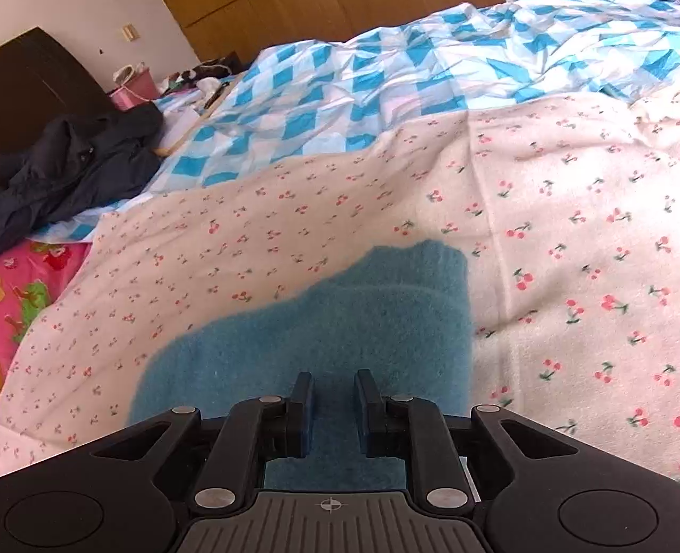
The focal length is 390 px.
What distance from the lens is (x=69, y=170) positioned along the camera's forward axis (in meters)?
0.599

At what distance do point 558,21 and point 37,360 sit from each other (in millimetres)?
987

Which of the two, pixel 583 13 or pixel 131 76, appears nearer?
pixel 583 13

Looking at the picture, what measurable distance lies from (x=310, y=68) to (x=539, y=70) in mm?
491

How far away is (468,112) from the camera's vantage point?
385 mm

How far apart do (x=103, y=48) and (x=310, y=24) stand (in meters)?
1.021

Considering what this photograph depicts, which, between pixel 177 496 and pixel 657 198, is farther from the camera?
pixel 657 198

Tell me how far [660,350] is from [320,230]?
289 mm

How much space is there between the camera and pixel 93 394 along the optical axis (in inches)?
12.30

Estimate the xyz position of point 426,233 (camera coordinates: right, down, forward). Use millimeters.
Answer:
(64, -32, 289)

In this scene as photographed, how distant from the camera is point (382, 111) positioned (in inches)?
18.93

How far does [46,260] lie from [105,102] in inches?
32.15

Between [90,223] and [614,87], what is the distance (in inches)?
32.24

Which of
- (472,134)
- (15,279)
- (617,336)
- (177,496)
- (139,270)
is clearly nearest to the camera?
(177,496)

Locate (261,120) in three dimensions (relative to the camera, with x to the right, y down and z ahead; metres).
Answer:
(-0.132, -0.263, 0.623)

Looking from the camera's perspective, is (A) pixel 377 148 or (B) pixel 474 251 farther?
(A) pixel 377 148

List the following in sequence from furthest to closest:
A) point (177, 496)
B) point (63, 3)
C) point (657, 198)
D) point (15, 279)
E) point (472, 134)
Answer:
point (63, 3) > point (15, 279) > point (472, 134) > point (657, 198) > point (177, 496)

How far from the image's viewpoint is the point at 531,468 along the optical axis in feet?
0.199

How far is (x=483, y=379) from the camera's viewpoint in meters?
0.210

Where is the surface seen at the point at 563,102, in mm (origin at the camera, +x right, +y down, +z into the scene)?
(231, -181, 333)

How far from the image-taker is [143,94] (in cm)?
119.6

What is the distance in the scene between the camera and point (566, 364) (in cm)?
19.2

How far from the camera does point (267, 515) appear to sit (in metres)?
0.053
